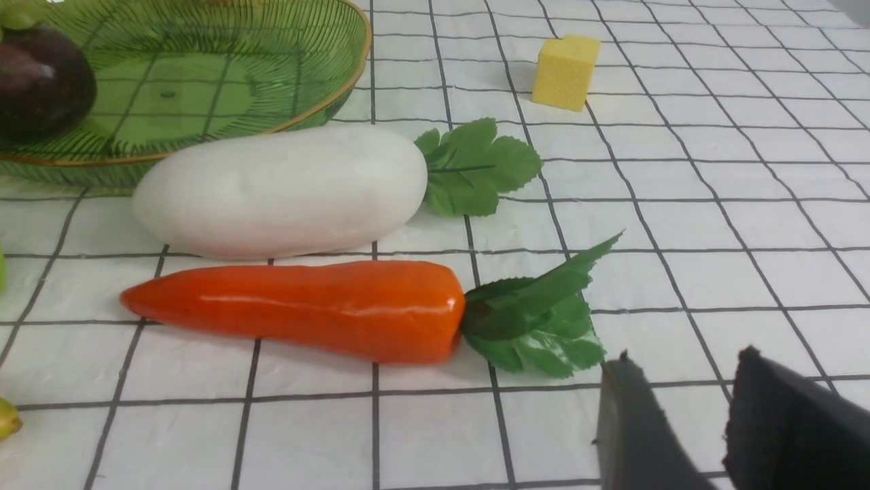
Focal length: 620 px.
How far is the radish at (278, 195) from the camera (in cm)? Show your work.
Real span ≈ 18.8 cm
Edges: (135, 215), (539, 159)
Span in pixels = √((539 - 135)² + (215 - 159)²) = 408 px
Distance = focal length × real span / span in pixels = 620 × 18.8 / 408 = 28.6 cm
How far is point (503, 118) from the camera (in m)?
0.409
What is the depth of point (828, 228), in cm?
34.1
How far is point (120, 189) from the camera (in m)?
0.329
